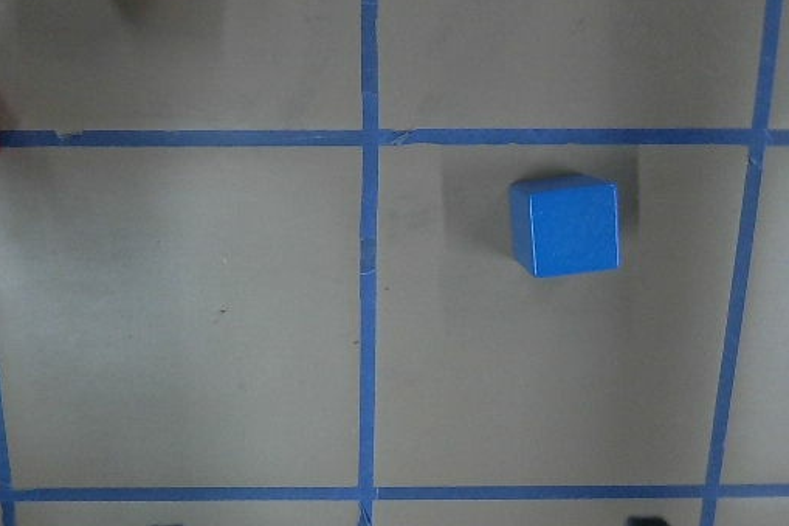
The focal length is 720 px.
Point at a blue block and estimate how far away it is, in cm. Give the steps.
Position in the image: (566, 216)
Edges: (511, 230), (617, 221)
Apparent span = √((617 - 511)² + (230 - 221)²) = 106 px
True span ≈ 6.1 cm
Depth = focal length × true span / apparent span = 720 × 6.1 / 106 = 41.4 cm
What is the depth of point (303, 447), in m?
0.487
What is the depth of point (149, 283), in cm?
46.0
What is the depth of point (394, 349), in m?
0.472
